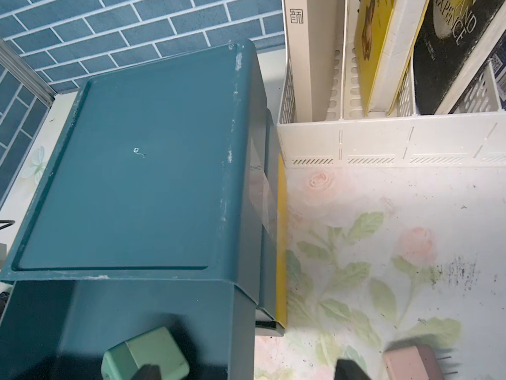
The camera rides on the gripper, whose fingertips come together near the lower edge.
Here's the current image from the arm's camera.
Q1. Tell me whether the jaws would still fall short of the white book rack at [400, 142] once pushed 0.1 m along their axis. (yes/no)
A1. Yes.

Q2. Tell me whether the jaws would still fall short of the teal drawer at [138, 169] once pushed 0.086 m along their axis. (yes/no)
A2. Yes.

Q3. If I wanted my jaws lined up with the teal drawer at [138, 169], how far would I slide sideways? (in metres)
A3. 0.080 m to the left.

